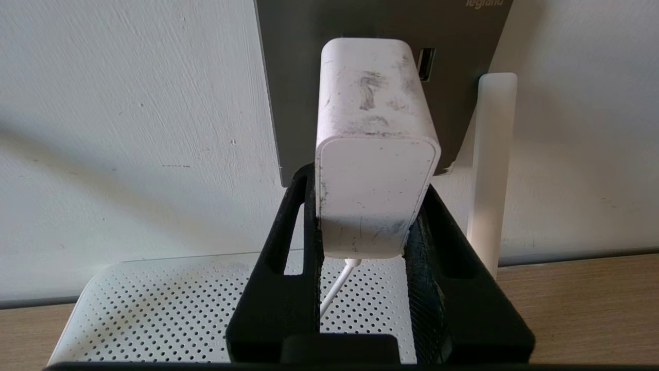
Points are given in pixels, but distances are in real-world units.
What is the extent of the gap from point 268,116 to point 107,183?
101 millimetres

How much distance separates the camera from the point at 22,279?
9.51 inches

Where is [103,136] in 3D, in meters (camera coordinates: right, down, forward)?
(-0.107, -0.025, 0.158)

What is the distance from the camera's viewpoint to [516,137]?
0.592 ft

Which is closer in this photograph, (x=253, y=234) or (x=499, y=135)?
(x=499, y=135)

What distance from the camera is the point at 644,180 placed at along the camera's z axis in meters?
0.214

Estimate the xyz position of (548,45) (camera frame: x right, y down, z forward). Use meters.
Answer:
(0.097, -0.063, 0.145)

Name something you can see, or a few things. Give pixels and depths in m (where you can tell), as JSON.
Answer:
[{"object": "wall socket", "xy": [381, 21], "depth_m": 0.119}, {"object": "router", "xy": [155, 304], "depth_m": 0.211}, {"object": "adapter", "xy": [376, 155]}]

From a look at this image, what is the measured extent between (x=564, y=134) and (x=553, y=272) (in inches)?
4.40

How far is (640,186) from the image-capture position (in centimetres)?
21.8

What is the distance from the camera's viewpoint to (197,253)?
232mm

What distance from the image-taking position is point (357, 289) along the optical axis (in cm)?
21.0

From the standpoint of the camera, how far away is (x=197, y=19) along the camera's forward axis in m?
0.123

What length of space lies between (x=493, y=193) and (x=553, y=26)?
0.074m

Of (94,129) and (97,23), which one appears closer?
(97,23)

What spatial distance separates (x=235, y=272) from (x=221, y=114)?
0.379 feet

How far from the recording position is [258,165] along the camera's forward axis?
0.176 m

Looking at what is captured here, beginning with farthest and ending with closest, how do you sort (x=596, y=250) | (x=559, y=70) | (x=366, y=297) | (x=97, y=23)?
(x=596, y=250)
(x=366, y=297)
(x=559, y=70)
(x=97, y=23)
